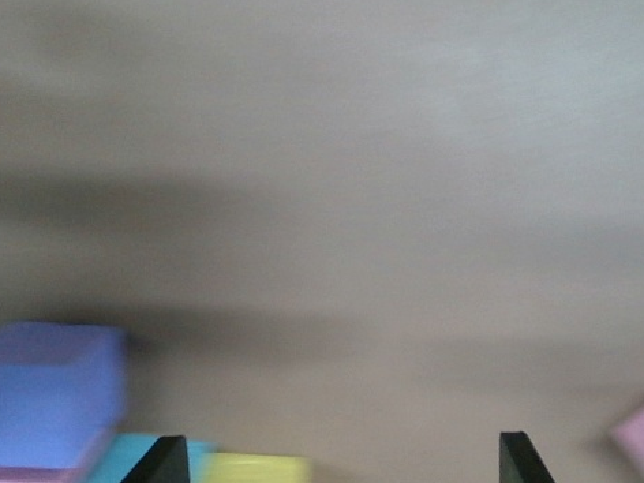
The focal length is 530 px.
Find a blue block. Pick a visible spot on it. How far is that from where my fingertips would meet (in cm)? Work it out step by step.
Where the fingertips would meet: pixel (346, 440), depth ~ 16.4 cm
Blue block: pixel (33, 389), depth ~ 26.5 cm
Forward = object depth - fingertip depth = 26.5 - 16.4 = 10.1 cm
Right of the fingertips ~ -16.6 cm
Down from the fingertips ~ 1.2 cm
Straight-line distance = sqrt(forward**2 + right**2 + down**2) = sqrt(10.1**2 + (-16.6)**2 + 1.2**2) = 19.5 cm
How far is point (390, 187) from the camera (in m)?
0.318
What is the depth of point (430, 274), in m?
0.332
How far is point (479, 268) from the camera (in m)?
0.334
